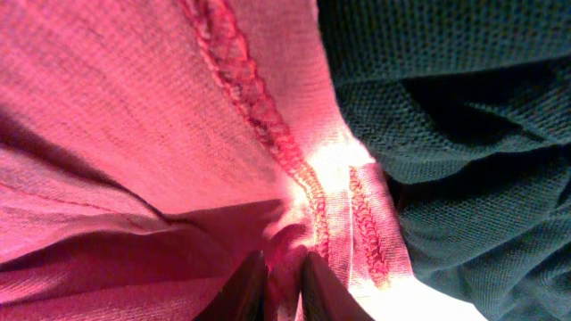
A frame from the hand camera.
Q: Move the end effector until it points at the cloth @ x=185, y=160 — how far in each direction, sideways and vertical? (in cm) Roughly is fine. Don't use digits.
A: Left: two centimetres and up: five centimetres.
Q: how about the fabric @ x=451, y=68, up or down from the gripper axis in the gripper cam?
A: Up.
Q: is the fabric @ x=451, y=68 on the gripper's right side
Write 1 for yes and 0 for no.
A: 1
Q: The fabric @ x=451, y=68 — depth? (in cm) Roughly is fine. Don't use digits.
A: Four centimetres.
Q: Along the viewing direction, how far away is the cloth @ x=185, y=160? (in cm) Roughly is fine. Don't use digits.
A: Six centimetres.
